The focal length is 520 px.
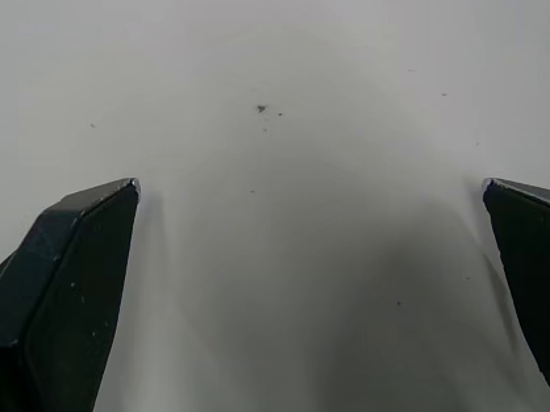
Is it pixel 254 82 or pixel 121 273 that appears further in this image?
pixel 254 82

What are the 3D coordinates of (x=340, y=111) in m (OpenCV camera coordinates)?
(0.016, -0.023, 0.125)

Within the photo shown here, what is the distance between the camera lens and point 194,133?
4.93 inches

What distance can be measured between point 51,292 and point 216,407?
0.131 ft

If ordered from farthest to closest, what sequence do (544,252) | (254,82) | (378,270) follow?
(254,82), (378,270), (544,252)

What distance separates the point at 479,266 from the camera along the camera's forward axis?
0.338ft

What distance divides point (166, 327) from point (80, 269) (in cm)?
3.1

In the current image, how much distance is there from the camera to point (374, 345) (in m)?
0.096

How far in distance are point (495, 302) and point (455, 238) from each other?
1.4cm

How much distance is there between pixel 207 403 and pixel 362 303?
0.109 ft

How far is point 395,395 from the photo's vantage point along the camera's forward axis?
0.091 meters

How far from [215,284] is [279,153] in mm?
35

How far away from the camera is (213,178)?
11.8 centimetres

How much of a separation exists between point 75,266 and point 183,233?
0.134 ft

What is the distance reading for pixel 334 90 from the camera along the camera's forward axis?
0.424 feet

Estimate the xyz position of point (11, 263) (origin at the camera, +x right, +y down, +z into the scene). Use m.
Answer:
(-0.034, 0.007, 0.066)

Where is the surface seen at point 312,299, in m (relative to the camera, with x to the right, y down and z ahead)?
(0.007, 0.018, 0.100)

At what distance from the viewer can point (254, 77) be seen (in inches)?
5.30

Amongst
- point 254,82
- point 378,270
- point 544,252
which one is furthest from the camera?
point 254,82

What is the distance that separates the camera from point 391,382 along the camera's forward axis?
92 mm

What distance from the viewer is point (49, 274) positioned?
0.065 m

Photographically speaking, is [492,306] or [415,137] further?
[415,137]
